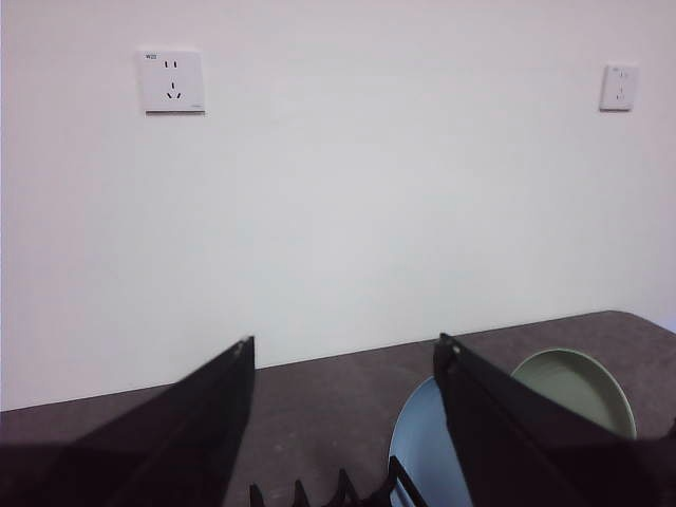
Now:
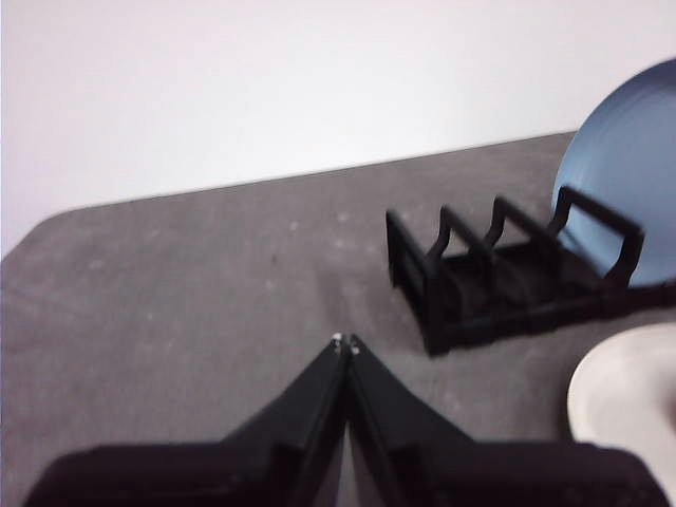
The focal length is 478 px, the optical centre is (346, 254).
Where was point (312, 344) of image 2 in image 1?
out of view
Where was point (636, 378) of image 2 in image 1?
out of view
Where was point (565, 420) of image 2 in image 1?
out of view
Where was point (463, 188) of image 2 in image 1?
[330, 412]
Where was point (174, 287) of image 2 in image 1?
out of view
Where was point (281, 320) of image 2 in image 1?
out of view
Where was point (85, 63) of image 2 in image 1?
out of view
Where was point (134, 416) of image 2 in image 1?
out of view
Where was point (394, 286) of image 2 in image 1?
out of view
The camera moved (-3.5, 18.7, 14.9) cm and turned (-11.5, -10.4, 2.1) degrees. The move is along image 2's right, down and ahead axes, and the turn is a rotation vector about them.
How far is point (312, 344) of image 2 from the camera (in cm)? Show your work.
Match in image 1: out of view, so can't triangulate
Estimated depth ≈ 40.2 cm
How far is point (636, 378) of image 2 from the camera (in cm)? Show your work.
Match in image 1: out of view, so can't triangulate
Estimated depth ≈ 32.9 cm
